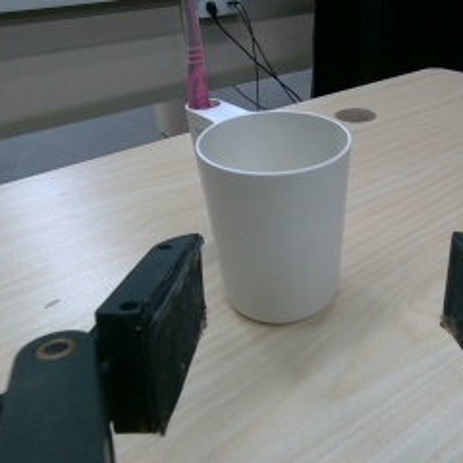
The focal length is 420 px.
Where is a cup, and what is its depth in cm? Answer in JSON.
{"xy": [271, 153], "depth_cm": 24.4}
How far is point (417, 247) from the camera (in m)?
0.286
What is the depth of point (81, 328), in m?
0.237
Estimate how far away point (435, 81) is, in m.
0.599
